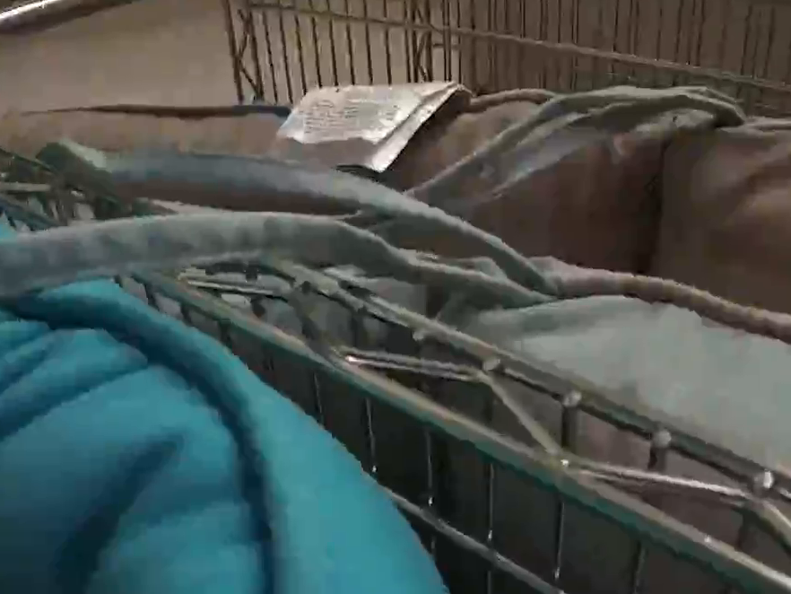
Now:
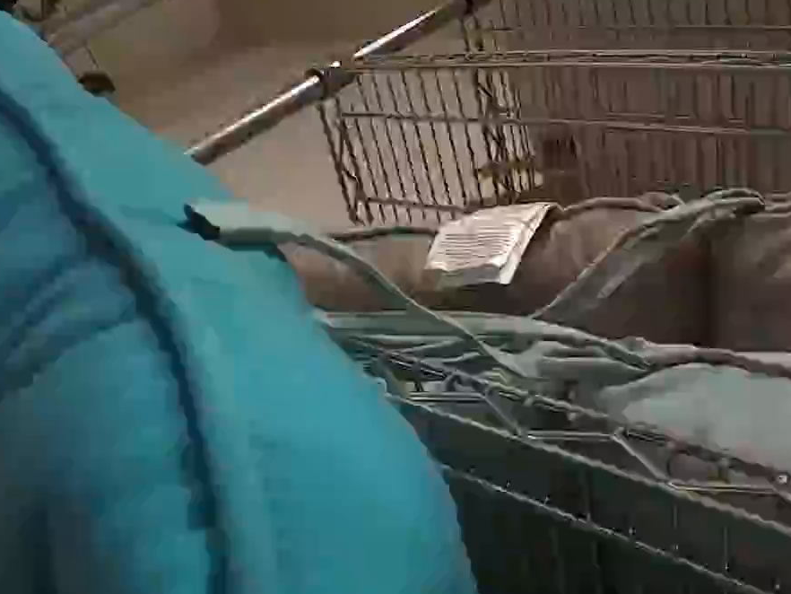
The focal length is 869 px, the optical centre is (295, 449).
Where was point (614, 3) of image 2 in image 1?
out of view
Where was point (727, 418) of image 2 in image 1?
[667, 376]
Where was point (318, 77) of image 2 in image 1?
out of view
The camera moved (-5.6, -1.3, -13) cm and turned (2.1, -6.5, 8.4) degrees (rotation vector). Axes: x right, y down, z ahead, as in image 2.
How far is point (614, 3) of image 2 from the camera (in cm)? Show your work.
Same point in image 1: out of view, so can't triangulate
Depth by eye ≈ 83.1 cm
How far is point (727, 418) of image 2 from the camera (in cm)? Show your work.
Same point in image 1: (667, 376)
Lens distortion: too large to triangulate
Depth by eye ≈ 32.5 cm
